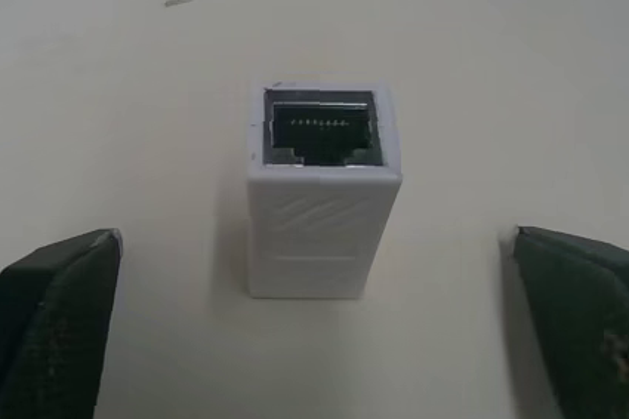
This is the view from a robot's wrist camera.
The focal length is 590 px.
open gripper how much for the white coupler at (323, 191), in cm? 2 centimetres.
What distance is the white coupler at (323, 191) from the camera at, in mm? 79 millimetres.
